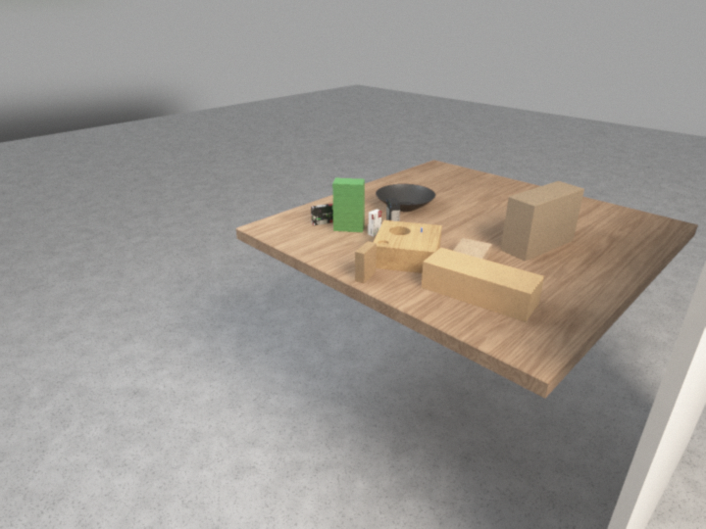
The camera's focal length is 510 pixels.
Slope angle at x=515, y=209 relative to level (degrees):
90°
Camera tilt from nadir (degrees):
62°
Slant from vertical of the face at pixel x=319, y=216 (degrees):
0°
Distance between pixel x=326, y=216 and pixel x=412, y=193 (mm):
265mm
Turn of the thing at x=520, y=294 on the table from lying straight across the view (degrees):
35°
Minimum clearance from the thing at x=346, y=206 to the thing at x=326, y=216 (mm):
12mm
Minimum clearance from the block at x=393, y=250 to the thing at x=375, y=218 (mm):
30mm
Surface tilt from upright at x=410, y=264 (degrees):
0°
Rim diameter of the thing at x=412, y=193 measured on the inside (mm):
145mm
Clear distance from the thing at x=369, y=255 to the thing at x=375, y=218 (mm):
158mm
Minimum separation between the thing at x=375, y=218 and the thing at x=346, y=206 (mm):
16mm
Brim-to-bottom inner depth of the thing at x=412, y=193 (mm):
34mm
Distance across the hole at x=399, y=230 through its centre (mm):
44mm
